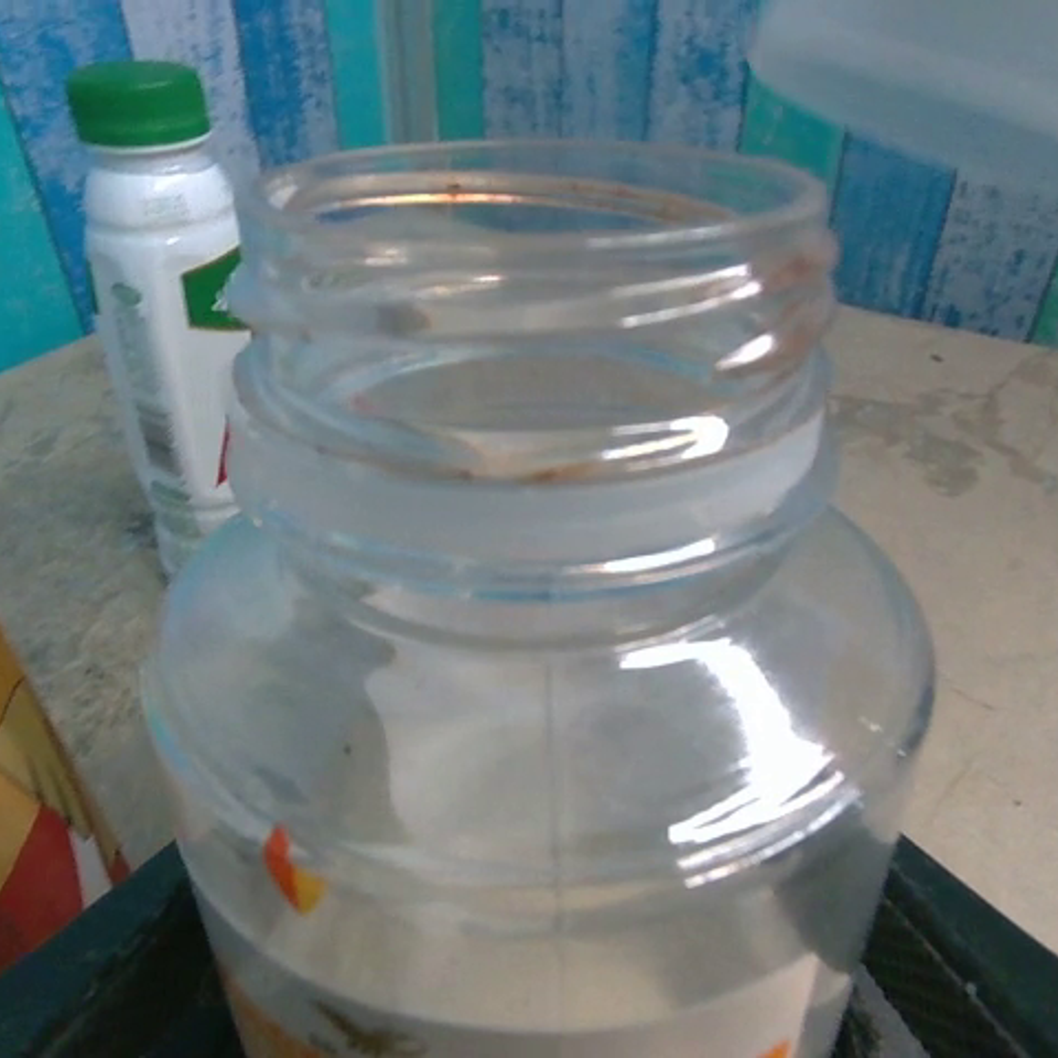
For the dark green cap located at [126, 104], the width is 4 centimeters.
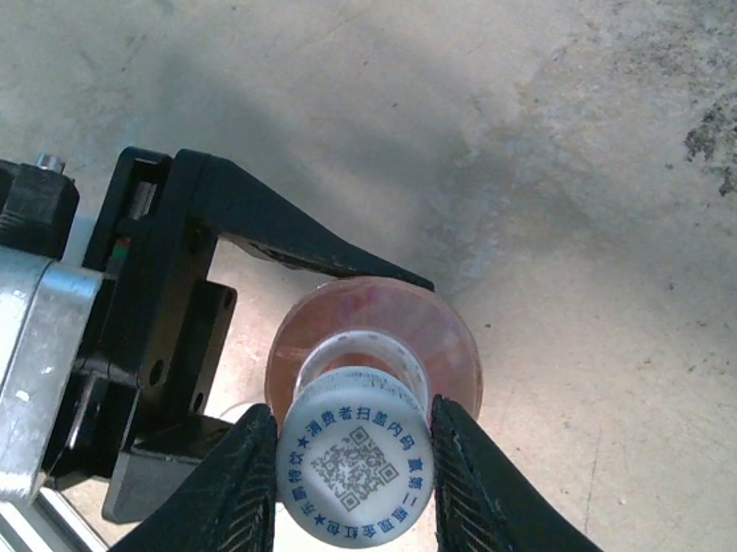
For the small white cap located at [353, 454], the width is 3 centimeters.
